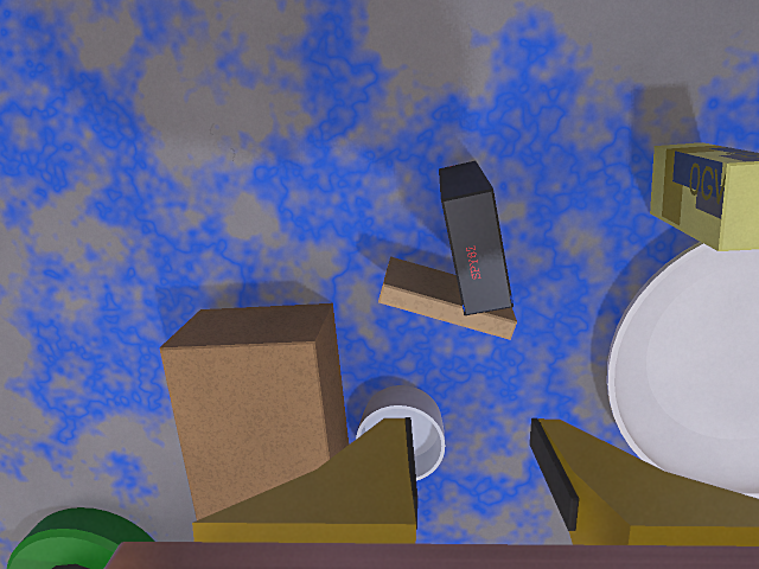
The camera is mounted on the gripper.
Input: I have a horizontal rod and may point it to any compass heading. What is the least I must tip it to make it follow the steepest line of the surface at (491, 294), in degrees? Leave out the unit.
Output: 0
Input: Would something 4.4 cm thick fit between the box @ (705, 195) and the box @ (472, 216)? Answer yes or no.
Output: Yes
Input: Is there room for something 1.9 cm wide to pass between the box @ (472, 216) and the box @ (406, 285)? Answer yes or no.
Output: No
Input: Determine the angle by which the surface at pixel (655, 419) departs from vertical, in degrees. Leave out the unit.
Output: 69
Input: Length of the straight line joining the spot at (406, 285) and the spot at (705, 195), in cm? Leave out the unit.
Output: 11.2
